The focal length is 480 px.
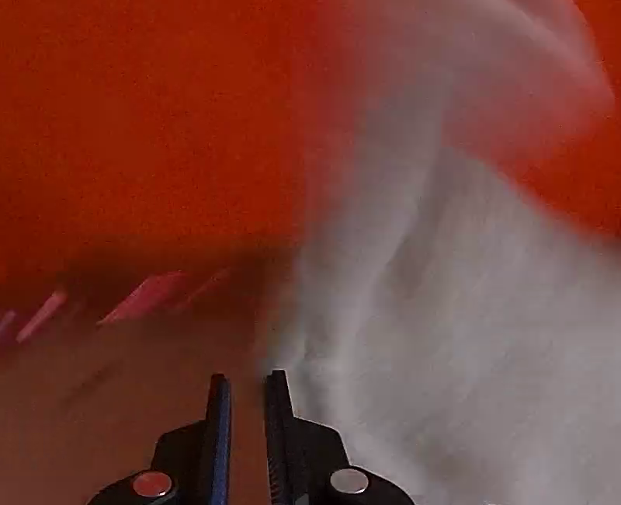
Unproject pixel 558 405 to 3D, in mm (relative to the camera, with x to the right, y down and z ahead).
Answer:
(83, 49, 138)

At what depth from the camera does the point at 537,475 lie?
122 mm

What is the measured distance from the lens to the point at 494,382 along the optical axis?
14.6cm

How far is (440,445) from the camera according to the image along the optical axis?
0.443ft

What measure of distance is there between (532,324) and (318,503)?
0.12 metres

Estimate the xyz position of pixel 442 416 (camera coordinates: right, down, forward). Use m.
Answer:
(0.042, 0.051, 0.141)

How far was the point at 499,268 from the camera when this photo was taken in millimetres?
164

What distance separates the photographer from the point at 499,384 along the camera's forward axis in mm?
146

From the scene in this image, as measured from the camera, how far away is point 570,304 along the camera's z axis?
161mm

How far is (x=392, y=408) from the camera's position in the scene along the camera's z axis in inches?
5.68

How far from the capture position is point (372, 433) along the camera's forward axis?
13.9 centimetres

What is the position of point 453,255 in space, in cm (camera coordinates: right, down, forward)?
(5.0, 0.1, 16.2)

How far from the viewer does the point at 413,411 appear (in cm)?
14.3
